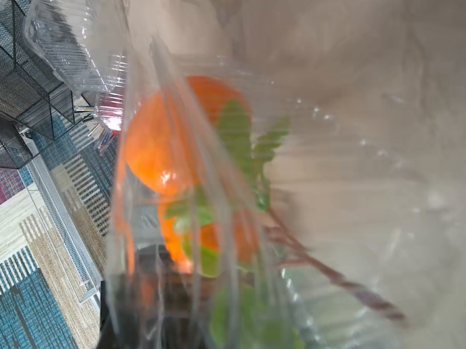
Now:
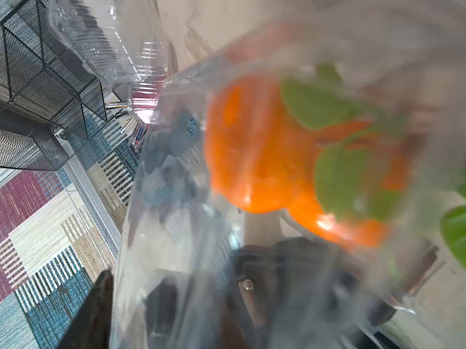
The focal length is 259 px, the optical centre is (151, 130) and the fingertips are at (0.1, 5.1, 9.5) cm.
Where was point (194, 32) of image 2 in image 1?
[157, 54]
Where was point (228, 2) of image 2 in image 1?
[179, 38]
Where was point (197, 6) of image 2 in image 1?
[159, 34]
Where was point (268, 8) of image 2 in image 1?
[207, 50]
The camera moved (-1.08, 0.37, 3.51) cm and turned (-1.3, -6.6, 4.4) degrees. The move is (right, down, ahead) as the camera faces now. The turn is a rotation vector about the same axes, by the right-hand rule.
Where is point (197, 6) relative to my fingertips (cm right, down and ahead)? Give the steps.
Same point in image 1: (159, 34)
Lens distortion: small
With the camera's turn undone = (159, 34) rotated by (1.3, 6.6, -4.4) degrees = (181, 25)
Shift in y = 25 - 6 = 19 px
Pixels from centre = 25 - 130 = -105 px
Depth = (focal length × move down - pixels from centre × move ahead) / shift = (259 × 0.37 - (-105) × 3.51) / 19 = (95.83 - (-368.55)) / 19 = 464.38 / 19 = 24.4 cm
Right of the camera ≈ 4.3 cm
Down from the camera ≈ -10.9 cm
From the fingertips = (right, down, depth) - fingertips = (4.3, -10.9, 24.4) - (0.1, 5.1, 9.5) = (4.2, -16.0, 14.9) cm
Is that point where the fingertips would close? no
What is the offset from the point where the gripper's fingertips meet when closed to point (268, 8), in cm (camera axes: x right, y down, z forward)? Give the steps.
Same point in image 1: (207, 50)
Lens distortion: small
With the camera's turn undone = (207, 50) rotated by (1.3, 6.6, -4.4) degrees = (233, 35)
Shift in x = 233 - 268 = -35 px
Pixels from centre = 233 - 151 = 82 px
Depth = (focal length × move right - pixels from centre × move ahead) / shift = (259 × (-1.08) - 82 × 3.51) / (-35) = (-279.72 - 287.82) / (-35) = -567.54 / (-35) = 16.2 cm
Right of the camera ≈ 7.3 cm
Down from the camera ≈ -7.1 cm
From the fingertips = (right, down, depth) - fingertips = (7.3, -7.1, 16.2) - (0.1, 5.1, 9.5) = (7.2, -12.2, 6.7) cm
Is that point where the fingertips would close? no
